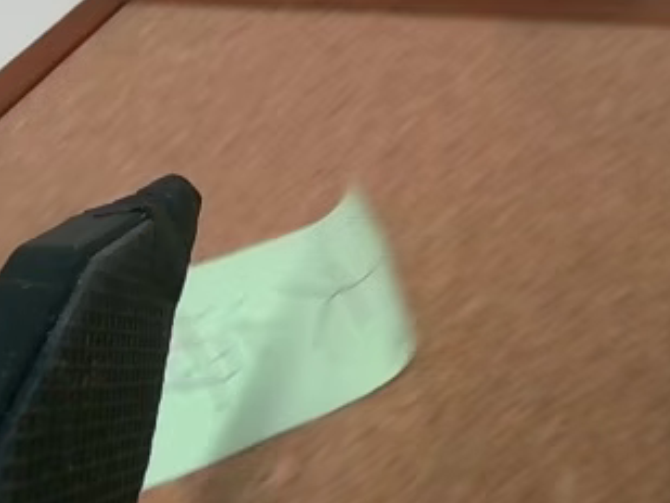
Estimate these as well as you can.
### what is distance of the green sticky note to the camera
Depth: 6.7 inches.

